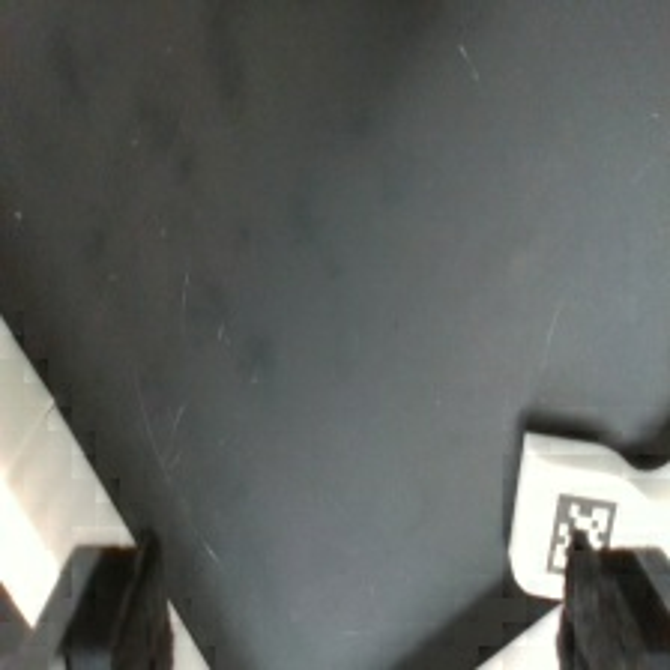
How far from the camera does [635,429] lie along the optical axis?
0.546 feet

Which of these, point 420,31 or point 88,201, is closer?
point 420,31

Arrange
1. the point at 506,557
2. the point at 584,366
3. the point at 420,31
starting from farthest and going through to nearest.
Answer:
the point at 506,557 → the point at 584,366 → the point at 420,31

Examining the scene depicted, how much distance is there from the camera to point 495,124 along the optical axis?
0.479 ft

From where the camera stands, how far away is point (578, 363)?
16.2 centimetres

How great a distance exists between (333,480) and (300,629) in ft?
0.150

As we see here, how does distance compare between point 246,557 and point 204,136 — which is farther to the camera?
point 246,557

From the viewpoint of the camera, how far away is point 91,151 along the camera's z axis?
0.523ft

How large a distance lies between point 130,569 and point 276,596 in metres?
0.128

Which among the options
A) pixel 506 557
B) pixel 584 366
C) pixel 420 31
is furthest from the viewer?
pixel 506 557

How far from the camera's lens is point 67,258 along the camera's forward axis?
6.69 inches

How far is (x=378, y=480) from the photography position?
180mm

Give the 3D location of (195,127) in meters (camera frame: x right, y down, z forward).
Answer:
(-0.047, -0.037, 0.154)

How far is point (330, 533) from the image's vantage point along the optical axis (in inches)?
7.40

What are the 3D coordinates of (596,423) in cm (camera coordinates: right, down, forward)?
(9.0, 1.9, 16.7)

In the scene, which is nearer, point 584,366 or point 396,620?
point 584,366

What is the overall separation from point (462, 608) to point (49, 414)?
0.545ft

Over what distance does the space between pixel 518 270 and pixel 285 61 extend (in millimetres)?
84

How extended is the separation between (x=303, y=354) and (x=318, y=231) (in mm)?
27

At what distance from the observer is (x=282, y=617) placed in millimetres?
200

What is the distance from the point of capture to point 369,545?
0.187m

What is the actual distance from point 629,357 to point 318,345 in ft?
0.347

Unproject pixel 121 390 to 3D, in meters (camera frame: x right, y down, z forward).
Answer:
(-0.083, 0.013, 0.181)
